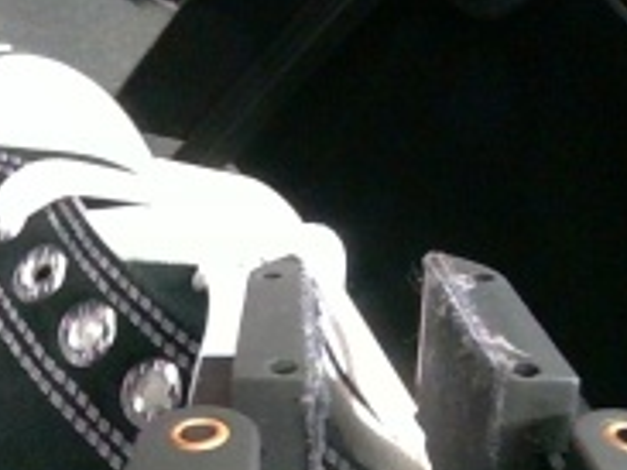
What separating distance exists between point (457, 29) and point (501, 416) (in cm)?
139.7

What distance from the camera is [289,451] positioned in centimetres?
7.6

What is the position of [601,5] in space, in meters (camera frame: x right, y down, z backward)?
(0.473, -0.377, -1.244)

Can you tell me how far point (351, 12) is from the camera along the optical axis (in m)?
1.460

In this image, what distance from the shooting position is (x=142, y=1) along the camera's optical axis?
2392 millimetres

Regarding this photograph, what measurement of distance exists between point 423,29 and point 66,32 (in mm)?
1012

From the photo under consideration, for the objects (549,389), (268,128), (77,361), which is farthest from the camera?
(268,128)

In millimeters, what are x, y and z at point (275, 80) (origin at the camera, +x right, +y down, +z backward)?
(-78, -311, -1526)

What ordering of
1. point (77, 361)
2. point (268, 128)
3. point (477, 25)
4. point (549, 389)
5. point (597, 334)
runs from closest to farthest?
1. point (549, 389)
2. point (77, 361)
3. point (597, 334)
4. point (477, 25)
5. point (268, 128)

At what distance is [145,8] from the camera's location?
2370 millimetres

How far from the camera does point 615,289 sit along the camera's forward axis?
3.967 feet

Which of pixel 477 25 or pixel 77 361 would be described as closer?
pixel 77 361

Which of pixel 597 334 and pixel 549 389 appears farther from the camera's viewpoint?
pixel 597 334

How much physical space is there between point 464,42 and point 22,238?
4.436ft

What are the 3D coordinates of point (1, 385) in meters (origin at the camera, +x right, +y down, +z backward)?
(-0.043, 0.021, -0.101)

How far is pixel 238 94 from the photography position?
1.581m

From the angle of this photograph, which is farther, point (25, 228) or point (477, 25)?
point (477, 25)

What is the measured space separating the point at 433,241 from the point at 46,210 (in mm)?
1296

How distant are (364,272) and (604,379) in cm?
48.6

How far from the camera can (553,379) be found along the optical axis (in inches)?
3.02

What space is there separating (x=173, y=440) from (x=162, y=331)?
0.122 ft

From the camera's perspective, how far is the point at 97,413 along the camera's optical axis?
0.322 ft

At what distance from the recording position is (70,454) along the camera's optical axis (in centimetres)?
9.5
